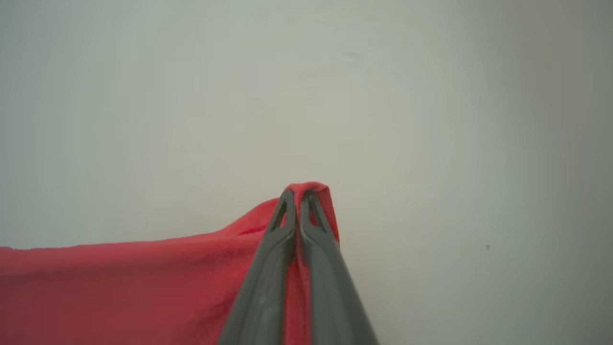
distance from camera to the spot at (421,233) (meters) = 0.336
the spot at (512,185) ↔ the spot at (458,329) distance (meters) = 0.223
Euclidean distance the spot at (314,162) to the spot at (439,246) (meters) = 0.216
estimated 3D distance, the spot at (421,233) to the spot at (516,308) (meters) = 0.177
